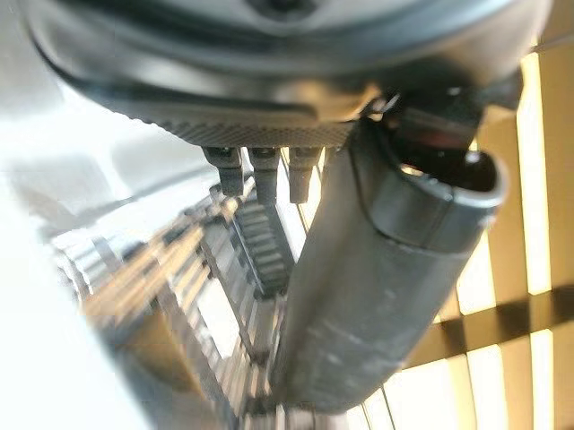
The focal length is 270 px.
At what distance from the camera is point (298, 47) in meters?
0.044

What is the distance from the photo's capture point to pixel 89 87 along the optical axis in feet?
0.173

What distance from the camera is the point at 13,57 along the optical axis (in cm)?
13.6

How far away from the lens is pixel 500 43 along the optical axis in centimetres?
4.5

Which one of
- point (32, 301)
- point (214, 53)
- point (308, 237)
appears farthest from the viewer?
point (32, 301)

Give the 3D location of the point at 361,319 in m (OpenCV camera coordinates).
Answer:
(0.013, 0.020, 0.059)

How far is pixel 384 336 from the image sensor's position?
6.0 centimetres

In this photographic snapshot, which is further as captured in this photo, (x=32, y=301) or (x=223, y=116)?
(x=32, y=301)

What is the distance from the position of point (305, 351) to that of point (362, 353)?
14 mm

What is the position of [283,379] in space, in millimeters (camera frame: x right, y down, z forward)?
(-5, 44, 79)

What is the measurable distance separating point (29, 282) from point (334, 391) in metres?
0.146

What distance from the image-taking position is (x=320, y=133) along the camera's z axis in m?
0.072

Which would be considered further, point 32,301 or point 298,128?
point 32,301

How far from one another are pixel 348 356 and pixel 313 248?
1.05 inches

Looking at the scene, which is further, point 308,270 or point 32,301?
point 32,301

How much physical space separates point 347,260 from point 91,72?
0.191ft

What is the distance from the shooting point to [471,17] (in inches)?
1.80

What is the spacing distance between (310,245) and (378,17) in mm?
43

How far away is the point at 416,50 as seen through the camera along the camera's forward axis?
43 mm

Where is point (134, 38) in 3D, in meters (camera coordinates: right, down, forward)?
(-0.026, -0.029, 0.042)

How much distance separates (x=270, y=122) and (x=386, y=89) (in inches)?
1.00

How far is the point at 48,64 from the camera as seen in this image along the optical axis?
0.169 ft

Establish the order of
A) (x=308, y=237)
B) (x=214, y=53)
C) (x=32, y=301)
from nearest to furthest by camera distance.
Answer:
(x=214, y=53) < (x=308, y=237) < (x=32, y=301)
